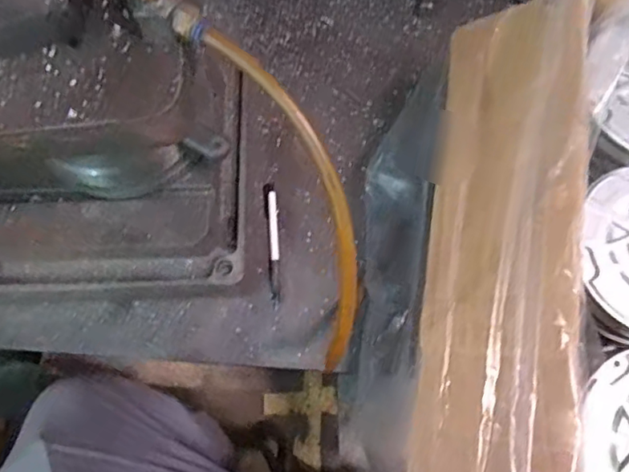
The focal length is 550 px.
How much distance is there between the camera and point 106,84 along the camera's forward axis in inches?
12.84

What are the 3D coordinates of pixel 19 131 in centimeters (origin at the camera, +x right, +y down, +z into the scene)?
(-16.8, -6.0, 32.1)

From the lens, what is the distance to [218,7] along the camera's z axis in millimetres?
663

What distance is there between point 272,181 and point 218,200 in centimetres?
7.9

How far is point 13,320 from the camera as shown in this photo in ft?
2.015

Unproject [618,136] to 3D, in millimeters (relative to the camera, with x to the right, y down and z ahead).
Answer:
(243, -79, 433)

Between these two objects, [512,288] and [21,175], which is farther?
[21,175]

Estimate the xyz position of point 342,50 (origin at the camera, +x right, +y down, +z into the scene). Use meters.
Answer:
(0.036, -0.235, 0.700)

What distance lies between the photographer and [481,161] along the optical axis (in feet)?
1.509

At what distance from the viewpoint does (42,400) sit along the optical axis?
594 mm

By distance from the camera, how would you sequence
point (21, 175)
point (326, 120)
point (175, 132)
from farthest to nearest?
point (326, 120), point (21, 175), point (175, 132)

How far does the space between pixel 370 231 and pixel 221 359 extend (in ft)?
0.689

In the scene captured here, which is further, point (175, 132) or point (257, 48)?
point (257, 48)

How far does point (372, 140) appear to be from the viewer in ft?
2.153

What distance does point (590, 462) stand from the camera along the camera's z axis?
368mm

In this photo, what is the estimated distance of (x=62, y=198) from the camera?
1.848ft

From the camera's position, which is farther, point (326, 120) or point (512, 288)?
point (326, 120)

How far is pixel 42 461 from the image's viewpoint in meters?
0.514

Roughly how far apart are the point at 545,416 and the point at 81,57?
370 mm

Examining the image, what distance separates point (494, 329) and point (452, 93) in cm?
22.8

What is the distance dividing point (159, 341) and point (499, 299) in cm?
36.3

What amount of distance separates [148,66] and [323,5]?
0.456 meters

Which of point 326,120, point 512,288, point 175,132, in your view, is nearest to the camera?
point 175,132
